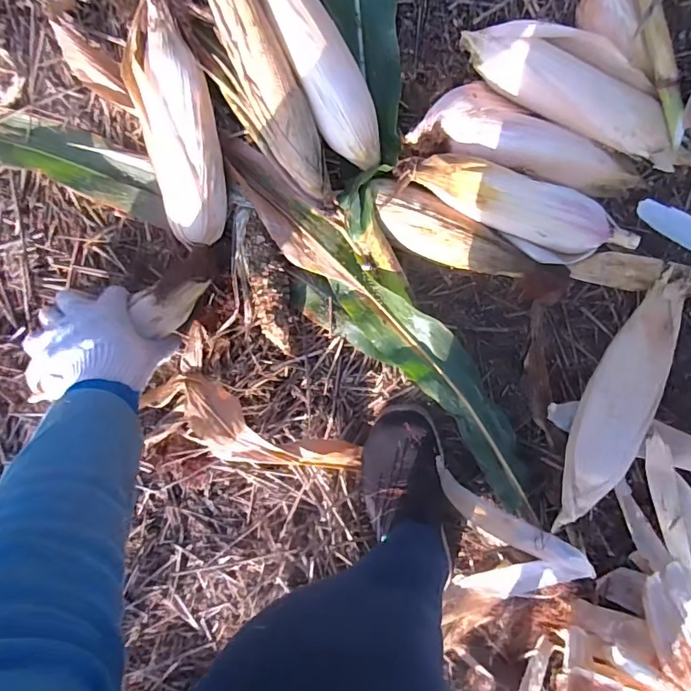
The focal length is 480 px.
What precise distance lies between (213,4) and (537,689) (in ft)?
2.785

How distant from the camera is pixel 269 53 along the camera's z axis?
45.1 centimetres

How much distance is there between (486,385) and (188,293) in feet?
1.146

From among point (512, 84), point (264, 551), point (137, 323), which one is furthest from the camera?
point (264, 551)

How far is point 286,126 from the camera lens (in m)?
0.470

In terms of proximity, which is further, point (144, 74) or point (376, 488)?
point (376, 488)

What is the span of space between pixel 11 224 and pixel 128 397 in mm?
303

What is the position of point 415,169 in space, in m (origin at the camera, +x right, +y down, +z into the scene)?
(0.074, -0.180, 0.486)

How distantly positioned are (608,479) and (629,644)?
22.5 cm

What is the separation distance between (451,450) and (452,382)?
0.354 feet

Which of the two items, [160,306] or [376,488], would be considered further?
[376,488]

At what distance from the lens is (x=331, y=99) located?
471 millimetres

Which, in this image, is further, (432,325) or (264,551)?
(264,551)

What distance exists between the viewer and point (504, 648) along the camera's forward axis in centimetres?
63.4

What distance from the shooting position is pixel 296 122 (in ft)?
1.553

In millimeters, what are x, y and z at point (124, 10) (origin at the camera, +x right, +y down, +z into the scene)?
(-201, -311, 467)

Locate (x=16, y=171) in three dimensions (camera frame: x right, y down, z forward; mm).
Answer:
(-365, -196, 584)

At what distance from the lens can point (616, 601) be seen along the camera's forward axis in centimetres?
58.9

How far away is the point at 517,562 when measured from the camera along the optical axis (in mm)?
592

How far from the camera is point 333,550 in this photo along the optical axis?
0.612m

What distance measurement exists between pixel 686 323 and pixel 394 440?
36.4 cm

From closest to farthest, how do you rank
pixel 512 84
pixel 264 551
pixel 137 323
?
pixel 512 84 < pixel 137 323 < pixel 264 551

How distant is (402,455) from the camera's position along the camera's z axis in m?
0.561
